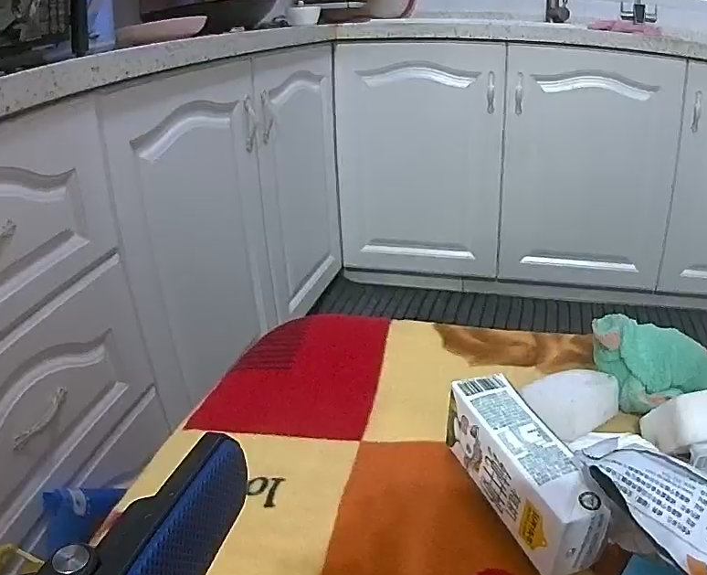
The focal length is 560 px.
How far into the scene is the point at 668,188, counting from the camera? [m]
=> 1.275 m.
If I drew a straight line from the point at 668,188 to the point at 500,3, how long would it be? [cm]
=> 87.4 cm.
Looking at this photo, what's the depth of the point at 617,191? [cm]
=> 132.6 cm.
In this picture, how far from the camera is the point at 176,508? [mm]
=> 88 mm.
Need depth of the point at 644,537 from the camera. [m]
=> 0.193 m.
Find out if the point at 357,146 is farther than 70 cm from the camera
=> Yep.
